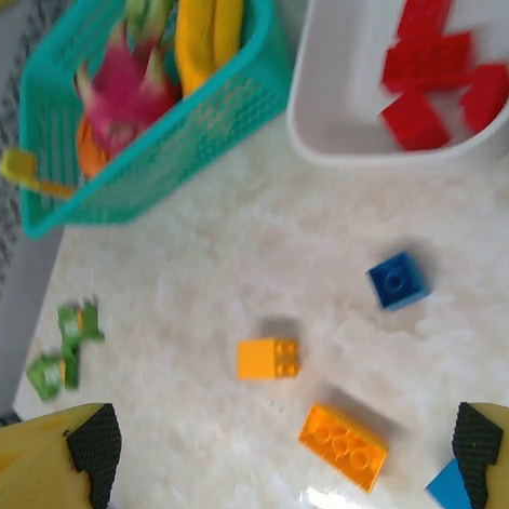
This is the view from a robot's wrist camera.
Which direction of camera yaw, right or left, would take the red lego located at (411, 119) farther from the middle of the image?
left

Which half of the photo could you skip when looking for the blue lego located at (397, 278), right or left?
left

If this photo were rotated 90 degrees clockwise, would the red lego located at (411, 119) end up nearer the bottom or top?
bottom

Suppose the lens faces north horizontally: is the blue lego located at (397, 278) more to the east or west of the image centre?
east

